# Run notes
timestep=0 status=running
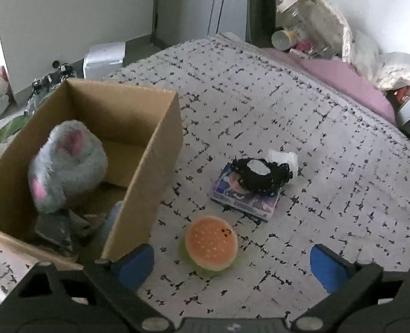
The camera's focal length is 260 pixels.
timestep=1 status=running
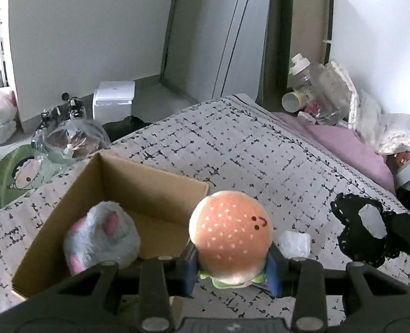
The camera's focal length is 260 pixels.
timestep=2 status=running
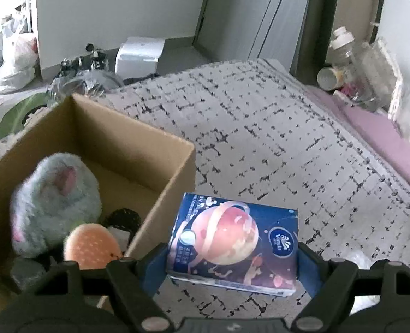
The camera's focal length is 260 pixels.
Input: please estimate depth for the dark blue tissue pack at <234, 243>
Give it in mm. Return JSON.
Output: {"value_mm": 126}
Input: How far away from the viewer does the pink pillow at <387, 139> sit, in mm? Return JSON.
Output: {"value_mm": 450}
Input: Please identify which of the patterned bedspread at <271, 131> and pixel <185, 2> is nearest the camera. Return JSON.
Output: {"value": "patterned bedspread at <271, 131>"}
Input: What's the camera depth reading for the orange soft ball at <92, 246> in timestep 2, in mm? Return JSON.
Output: {"value_mm": 183}
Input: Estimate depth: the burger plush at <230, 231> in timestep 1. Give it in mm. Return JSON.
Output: {"value_mm": 117}
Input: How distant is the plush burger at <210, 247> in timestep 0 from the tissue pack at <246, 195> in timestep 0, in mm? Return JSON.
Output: {"value_mm": 75}
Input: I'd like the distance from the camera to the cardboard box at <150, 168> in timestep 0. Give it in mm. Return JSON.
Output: {"value_mm": 222}
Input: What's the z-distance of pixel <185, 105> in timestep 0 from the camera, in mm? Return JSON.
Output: {"value_mm": 401}
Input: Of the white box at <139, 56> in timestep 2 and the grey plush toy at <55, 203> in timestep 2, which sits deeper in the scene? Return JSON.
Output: {"value": "white box"}
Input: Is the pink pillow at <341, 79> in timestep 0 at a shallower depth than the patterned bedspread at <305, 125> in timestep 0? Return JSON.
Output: {"value": false}
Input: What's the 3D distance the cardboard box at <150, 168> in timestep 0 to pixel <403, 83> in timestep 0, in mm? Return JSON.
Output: {"value_mm": 654}
